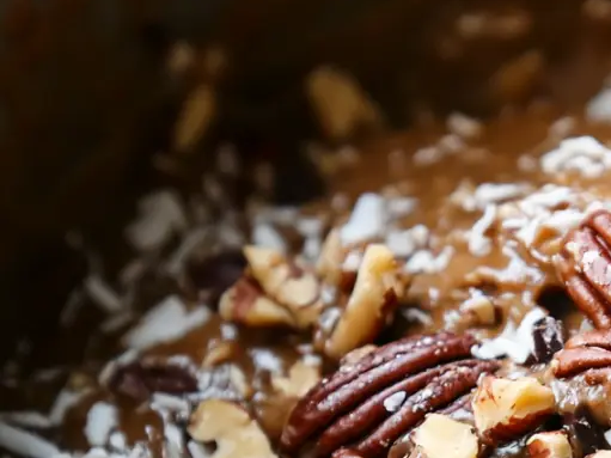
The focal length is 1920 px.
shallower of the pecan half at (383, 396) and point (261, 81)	pecan half at (383, 396)
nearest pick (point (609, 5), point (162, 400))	point (162, 400)
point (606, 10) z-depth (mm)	346
